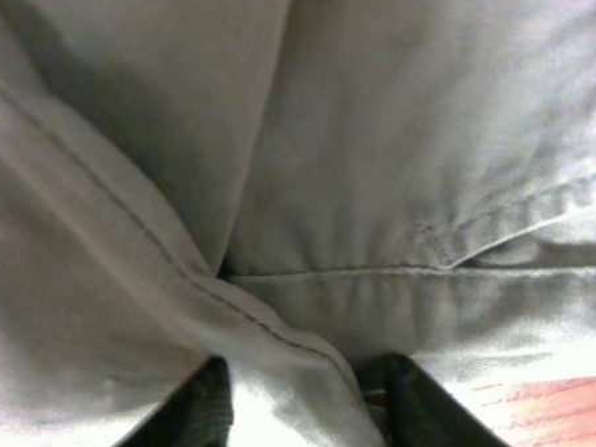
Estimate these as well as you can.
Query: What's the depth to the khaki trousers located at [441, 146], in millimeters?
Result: 91
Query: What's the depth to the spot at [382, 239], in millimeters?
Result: 96
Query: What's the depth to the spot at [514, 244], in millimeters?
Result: 96
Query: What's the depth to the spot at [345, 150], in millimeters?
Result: 92
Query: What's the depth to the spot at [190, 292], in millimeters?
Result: 96
